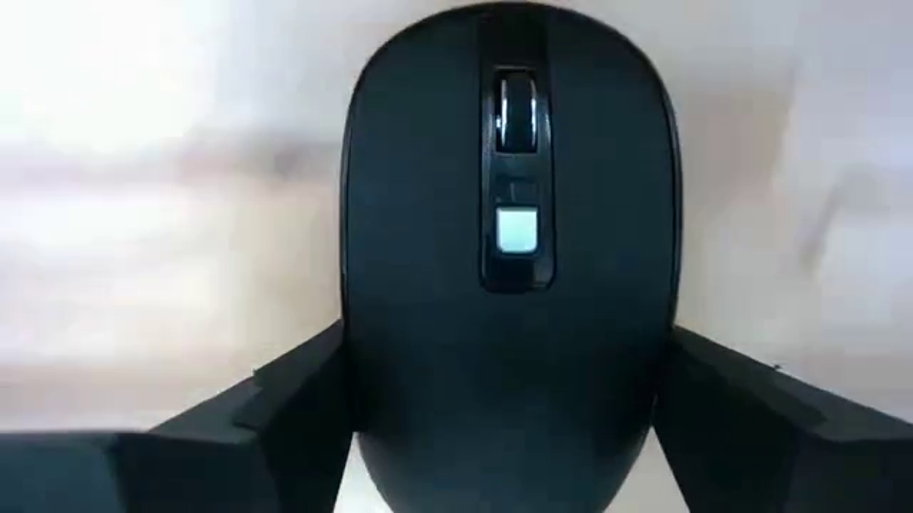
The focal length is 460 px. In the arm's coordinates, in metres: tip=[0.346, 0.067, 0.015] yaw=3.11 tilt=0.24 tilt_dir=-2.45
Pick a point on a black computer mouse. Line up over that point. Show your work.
Black computer mouse: at (508, 285)
Where the gripper would land: (502, 341)
Error right in the picture ≈ -0.006 m
Error up in the picture ≈ 0.020 m
Picture right, in the arm's axes = (cos(yaw), sin(yaw)) = (cos(3.11), sin(3.11)) = (-1.000, 0.032)
Picture up, in the arm's axes = (-sin(yaw), cos(yaw)) = (-0.032, -1.000)
Move = error right · picture right + error up · picture up = -0.006 · (-1.000, 0.032) + 0.020 · (-0.032, -1.000) = (0.005, -0.020) m
Goal = tip + move = (0.346, 0.067) + (0.005, -0.020) = (0.351, 0.047) m
Length of the move = √(0.005² + (-0.020)²) = 0.021 m
Lined up to begin with (within 0.02 m)? 0.021 ≥ 0.02, so no
